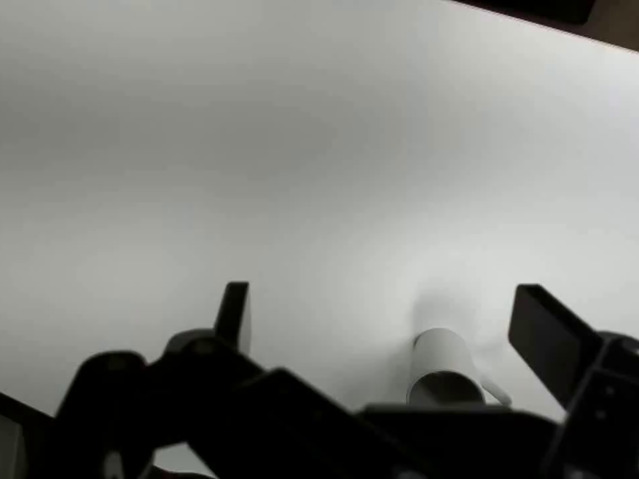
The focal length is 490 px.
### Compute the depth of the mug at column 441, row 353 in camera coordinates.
0.567 meters.

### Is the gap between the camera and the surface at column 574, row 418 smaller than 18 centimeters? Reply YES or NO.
YES.

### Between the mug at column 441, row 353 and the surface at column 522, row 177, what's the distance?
0.226 meters.

